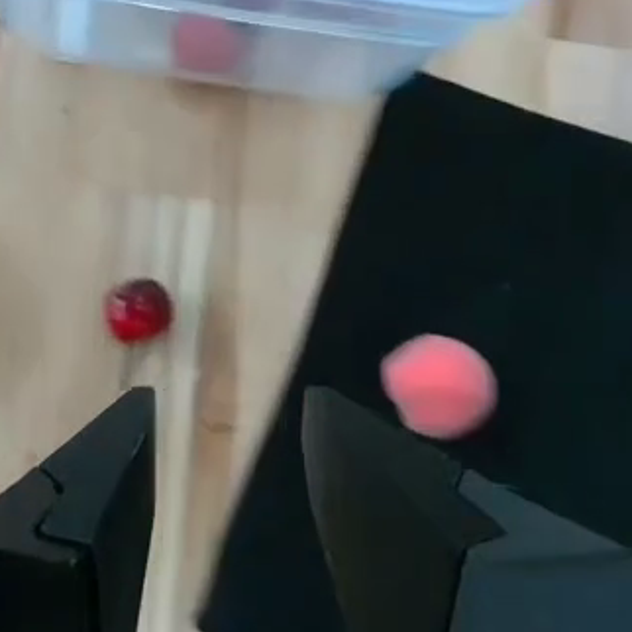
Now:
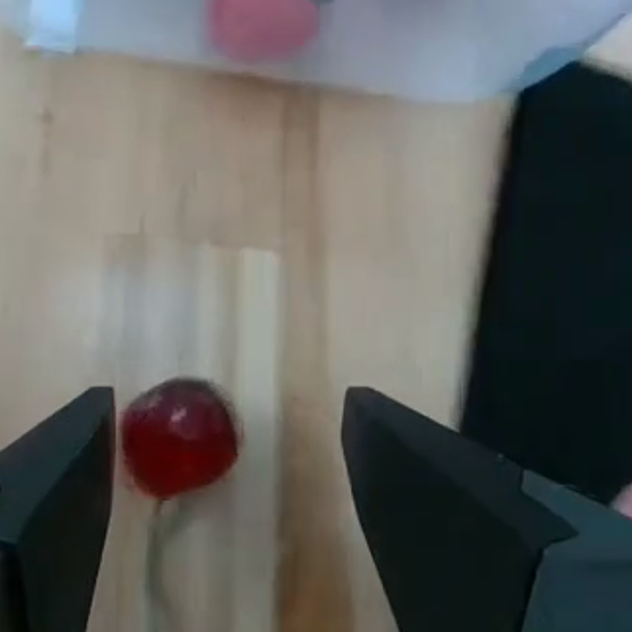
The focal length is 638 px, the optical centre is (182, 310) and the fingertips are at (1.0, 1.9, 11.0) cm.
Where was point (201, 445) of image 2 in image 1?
[152, 314]
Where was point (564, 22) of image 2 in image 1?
[406, 49]
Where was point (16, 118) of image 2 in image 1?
[48, 110]
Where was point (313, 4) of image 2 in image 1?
[240, 37]
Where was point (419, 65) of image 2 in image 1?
[316, 75]
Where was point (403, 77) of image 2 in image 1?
[305, 83]
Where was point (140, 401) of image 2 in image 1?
[116, 289]
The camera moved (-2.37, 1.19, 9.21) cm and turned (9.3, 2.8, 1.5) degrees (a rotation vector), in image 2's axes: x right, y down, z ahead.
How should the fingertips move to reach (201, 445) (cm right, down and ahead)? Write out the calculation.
In image 1: (152, 314)
Lens distortion: small
Without the rotation = (152, 314) rotated by (-9.3, -2.8, -1.5) degrees = (121, 420)
Disparity in x = 121 - 201 = -80 px
Pixels from centre = 121 - 182 = -61 px
Depth = (focal length · move right - pixels from centre · move ahead) / disparity = (638 · (-2.37) - (-61) · 9.21) / (-80) = (-1512.06 - (-561.81)) / (-80) = -950.25 / (-80) = 11.9 cm
Right of the camera = (x - centre x) · depth / focal length = (201 - 182) · 11.9 / 638 = 0.4 cm
Down from the camera = (y - centre y) · depth / focal length = (445 - 310) · 11.9 / 638 = 2.5 cm
Offset = (right, down, depth) - fingertips = (0.4, 2.5, 11.9) - (1.0, 1.9, 11.0) = (-0.6, 0.6, 0.9) cm
If I closed now, would that point be between the fingertips? maybe
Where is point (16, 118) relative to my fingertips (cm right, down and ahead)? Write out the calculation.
In image 1: (48, 110)
Lens distortion: small
Without the rotation = (48, 110) rotated by (-9.3, -2.8, -1.5) degrees = (17, 221)
Disparity in y = 221 - 118 = 103 px
Pixels from centre = 221 - 310 = -89 px
Depth = (focal length · move down - pixels from centre · move ahead) / disparity = (638 · 1.19 - (-89) · 9.21) / 103 = (759.22 - (-819.69)) / 103 = 1578.91 / 103 = 15.3 cm
Right of the camera = (x - centre x) · depth / focal length = (16 - 182) · 15.3 / 638 = -4.0 cm
Down from the camera = (y - centre y) · depth / focal length = (118 - 310) · 15.3 / 638 = -4.6 cm
Offset = (right, down, depth) - fingertips = (-4.0, -4.6, 15.3) - (1.0, 1.9, 11.0) = (-5.0, -6.5, 4.3) cm
If I closed now, would that point be between the fingertips? no
